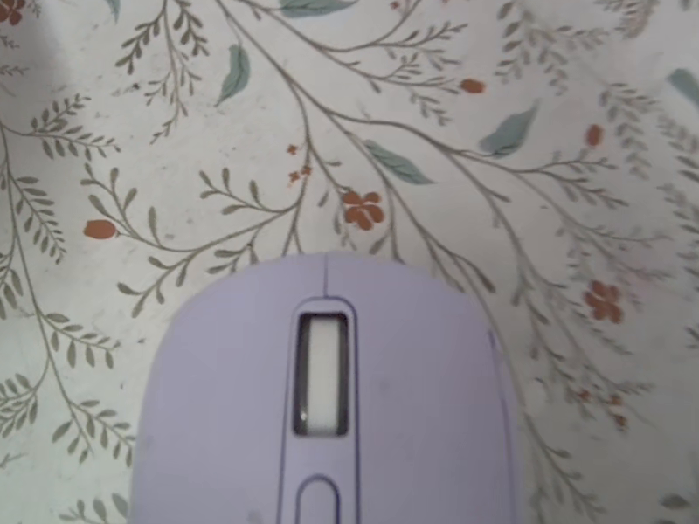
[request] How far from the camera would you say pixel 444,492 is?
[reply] 81 mm
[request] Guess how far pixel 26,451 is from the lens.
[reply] 177 mm
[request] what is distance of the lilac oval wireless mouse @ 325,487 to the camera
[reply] 77 mm
